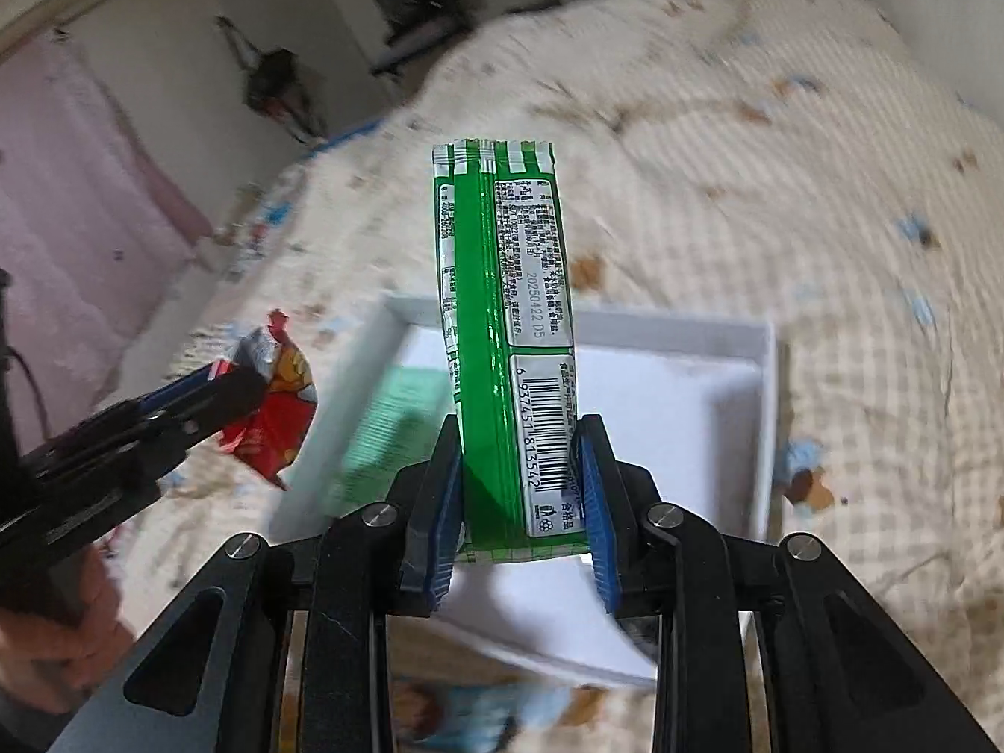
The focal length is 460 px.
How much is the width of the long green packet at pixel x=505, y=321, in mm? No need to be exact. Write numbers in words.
thirty-four millimetres
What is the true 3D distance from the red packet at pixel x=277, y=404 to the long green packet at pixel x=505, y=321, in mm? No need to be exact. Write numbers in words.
one hundred twelve millimetres
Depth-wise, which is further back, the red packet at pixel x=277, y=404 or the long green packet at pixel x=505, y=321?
the red packet
